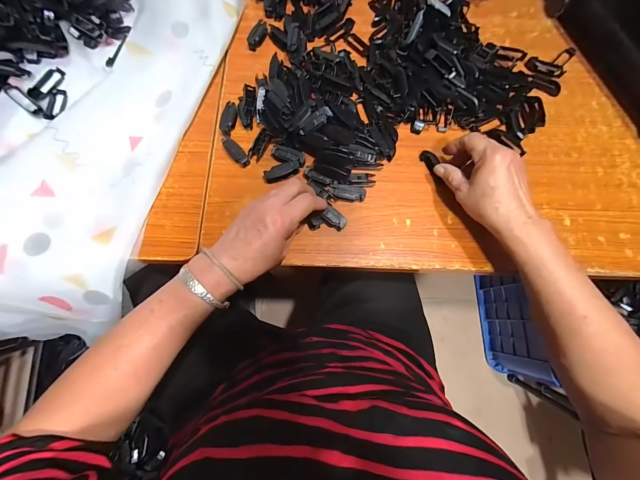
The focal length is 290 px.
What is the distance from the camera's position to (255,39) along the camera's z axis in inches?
17.54

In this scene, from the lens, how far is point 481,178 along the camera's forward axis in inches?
12.50

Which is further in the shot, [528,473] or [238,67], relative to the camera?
[528,473]

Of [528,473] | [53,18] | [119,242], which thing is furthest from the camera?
[528,473]

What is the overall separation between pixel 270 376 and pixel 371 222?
231mm

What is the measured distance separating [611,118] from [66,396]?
749 mm

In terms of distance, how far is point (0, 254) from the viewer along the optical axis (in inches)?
14.22

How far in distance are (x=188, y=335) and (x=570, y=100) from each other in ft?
2.029

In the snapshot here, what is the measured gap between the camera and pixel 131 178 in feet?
1.296

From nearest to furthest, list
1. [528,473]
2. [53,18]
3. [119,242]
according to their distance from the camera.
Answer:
[119,242] < [53,18] < [528,473]

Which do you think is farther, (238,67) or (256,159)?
(238,67)

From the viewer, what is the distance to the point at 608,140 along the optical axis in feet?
1.368

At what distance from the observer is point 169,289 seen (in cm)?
28.8

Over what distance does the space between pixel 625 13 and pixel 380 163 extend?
1.299 feet

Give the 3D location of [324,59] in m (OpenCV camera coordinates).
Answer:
(0.007, -0.275, 0.437)

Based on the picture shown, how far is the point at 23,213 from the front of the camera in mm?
365

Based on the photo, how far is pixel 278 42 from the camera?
0.457 metres

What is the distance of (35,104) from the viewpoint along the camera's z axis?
0.394 meters

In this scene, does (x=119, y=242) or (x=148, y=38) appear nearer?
(x=119, y=242)

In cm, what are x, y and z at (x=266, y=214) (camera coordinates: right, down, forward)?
(-5.6, -2.7, 30.2)

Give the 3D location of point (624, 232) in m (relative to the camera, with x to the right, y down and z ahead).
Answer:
(0.404, -0.010, 0.380)

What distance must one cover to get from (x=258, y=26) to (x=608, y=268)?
1.970 ft

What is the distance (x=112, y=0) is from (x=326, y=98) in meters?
0.381
